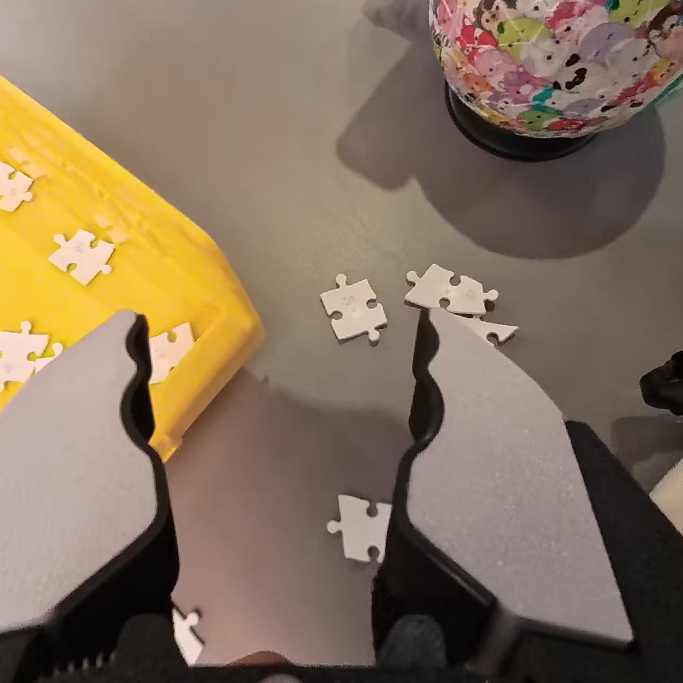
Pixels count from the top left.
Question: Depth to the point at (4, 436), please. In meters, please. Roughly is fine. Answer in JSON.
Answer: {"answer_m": 0.08}

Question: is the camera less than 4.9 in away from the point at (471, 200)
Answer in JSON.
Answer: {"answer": false}

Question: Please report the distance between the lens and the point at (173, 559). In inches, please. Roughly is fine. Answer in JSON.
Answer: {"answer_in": 3}

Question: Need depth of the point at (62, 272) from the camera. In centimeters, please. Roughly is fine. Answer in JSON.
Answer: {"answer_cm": 28}

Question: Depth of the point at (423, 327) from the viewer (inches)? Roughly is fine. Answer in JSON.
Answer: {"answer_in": 5}

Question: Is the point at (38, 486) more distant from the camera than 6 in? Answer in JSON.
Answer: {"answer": false}

